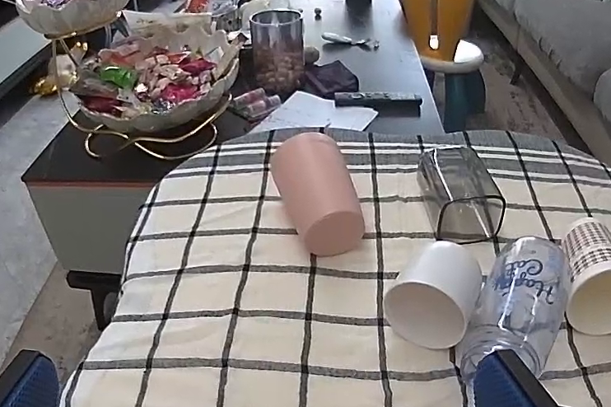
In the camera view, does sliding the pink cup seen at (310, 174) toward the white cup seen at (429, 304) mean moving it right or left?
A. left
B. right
B
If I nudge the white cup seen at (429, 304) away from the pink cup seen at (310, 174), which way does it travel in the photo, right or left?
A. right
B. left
A
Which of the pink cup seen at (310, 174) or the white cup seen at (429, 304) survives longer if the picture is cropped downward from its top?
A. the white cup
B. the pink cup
A
